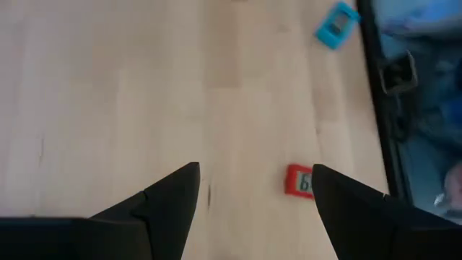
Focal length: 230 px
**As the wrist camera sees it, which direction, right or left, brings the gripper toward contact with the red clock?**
right

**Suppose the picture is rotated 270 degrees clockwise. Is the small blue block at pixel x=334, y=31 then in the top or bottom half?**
top

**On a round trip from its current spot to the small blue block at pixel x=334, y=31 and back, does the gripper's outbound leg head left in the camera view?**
no

